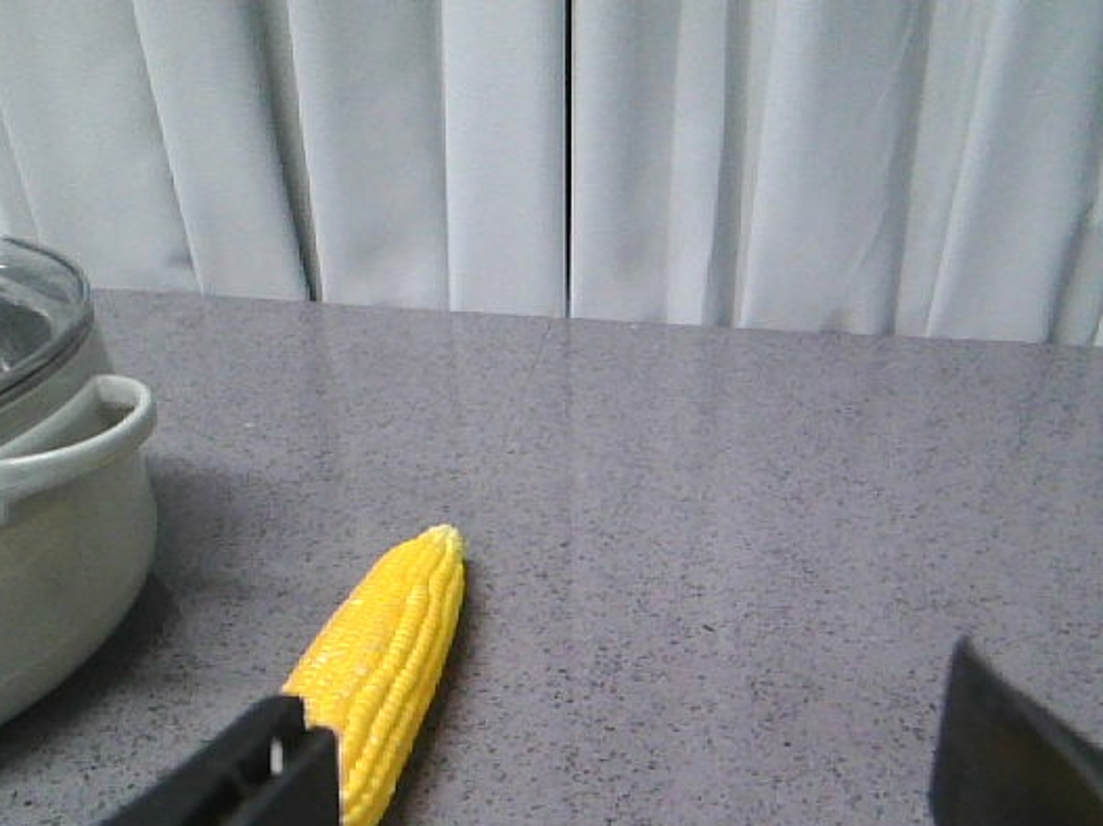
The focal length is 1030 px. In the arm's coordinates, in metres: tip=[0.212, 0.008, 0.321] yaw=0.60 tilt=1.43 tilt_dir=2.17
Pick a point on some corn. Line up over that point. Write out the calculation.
Corn: pixel (363, 680)
Going straight down, the gripper lands: below the picture
Gap right in the picture ≈ -0.095 m
Gap up in the picture ≈ 0.199 m
Picture right, in the arm's axes = (cos(yaw), sin(yaw)) = (cos(0.60), sin(0.60)) = (0.825, 0.565)
Picture up, in the arm's axes = (-sin(yaw), cos(yaw)) = (-0.565, 0.825)
Move = gap right × picture right + gap up × picture up = -0.095 × (0.825, 0.565) + 0.199 × (-0.565, 0.825) = (-0.191, 0.110) m
Goal = tip + move = (0.212, 0.008) + (-0.191, 0.110) = (0.021, 0.118) m
Distance to move = √((-0.191)² + 0.110²) = 0.220 m
Lined up already (within 0.02 m)? 0.220 ≥ 0.02, so no
